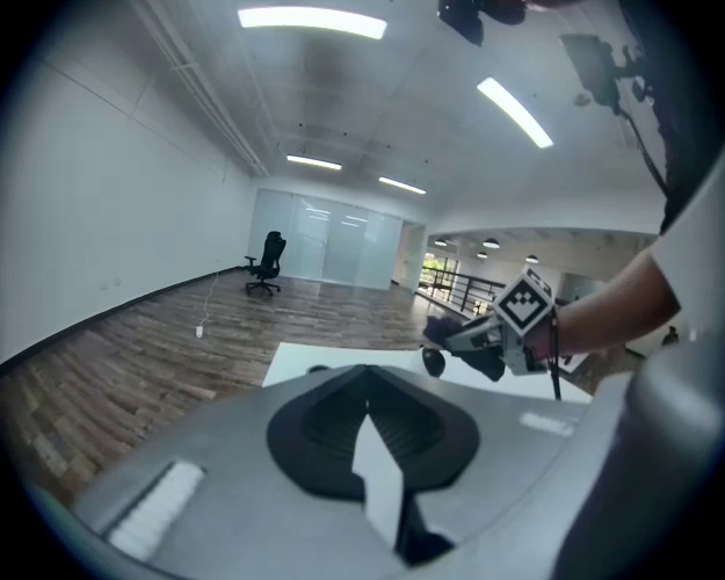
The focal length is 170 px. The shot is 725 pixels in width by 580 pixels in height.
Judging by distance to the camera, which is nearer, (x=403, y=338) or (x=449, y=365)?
(x=449, y=365)

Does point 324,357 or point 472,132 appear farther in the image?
point 472,132

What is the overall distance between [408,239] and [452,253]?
148.0cm

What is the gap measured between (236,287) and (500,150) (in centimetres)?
546.2

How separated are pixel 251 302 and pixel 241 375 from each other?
5.014 ft

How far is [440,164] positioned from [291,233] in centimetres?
406.2

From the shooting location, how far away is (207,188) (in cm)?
217.7

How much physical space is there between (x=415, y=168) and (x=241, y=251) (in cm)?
485.8

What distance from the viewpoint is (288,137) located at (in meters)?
2.983

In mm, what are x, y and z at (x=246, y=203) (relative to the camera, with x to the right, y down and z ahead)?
(-2877, -2118, 3609)

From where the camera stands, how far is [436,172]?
3806 mm

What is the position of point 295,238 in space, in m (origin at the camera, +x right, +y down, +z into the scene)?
(-1.734, -1.324, 4.257)

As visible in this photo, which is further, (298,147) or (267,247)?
(298,147)

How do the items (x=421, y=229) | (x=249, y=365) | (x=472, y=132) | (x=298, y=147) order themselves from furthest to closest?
1. (x=421, y=229)
2. (x=298, y=147)
3. (x=472, y=132)
4. (x=249, y=365)

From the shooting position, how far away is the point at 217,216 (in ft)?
8.881

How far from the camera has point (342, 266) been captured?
468.4 centimetres

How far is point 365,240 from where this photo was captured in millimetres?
4689

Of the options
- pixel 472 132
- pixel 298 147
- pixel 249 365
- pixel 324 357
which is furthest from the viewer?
pixel 298 147

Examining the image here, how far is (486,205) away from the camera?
325.5cm

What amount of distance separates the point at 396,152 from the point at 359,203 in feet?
5.228

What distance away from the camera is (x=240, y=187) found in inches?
125.61

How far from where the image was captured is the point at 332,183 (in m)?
4.140

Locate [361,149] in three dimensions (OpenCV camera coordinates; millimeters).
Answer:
(-23, -3166, 3295)
